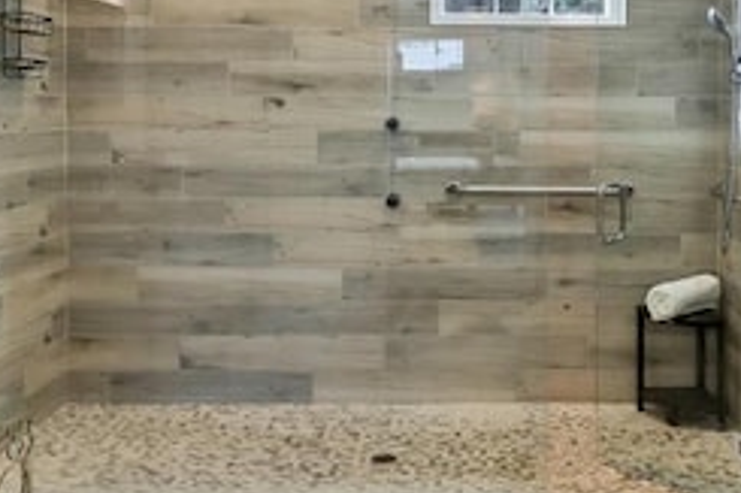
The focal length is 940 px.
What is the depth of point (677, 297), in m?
3.854
